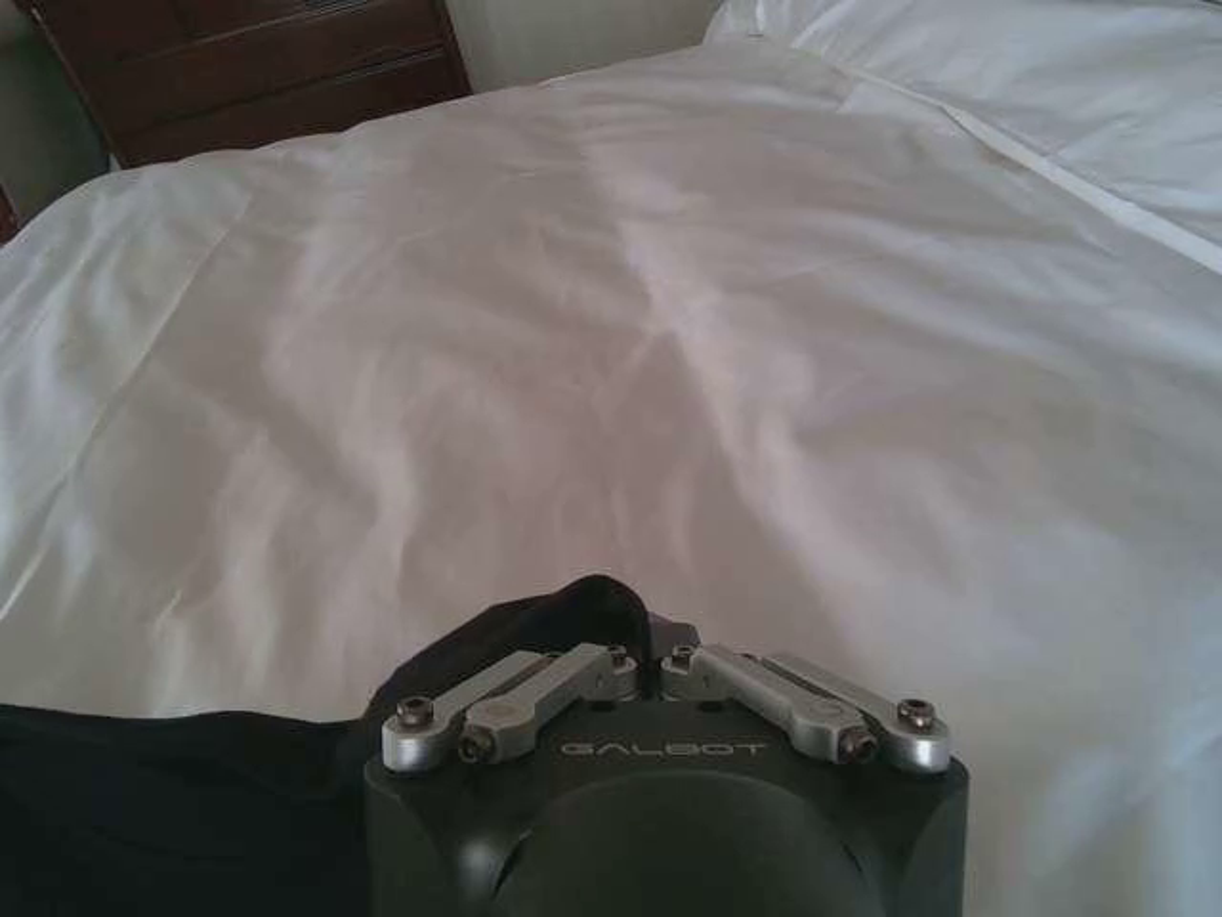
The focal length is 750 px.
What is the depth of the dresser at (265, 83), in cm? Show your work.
Physical span ~ 115.6 cm
Endpoints: (73, 83), (466, 83)
Span in the image = 466 - 73 = 393 px
Distance = focal length * physical span / span in the image = 750 * 115.6 / 393 = 220.6 cm
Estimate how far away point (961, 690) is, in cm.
25.6
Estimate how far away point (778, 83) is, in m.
0.822
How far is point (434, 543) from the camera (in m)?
0.355
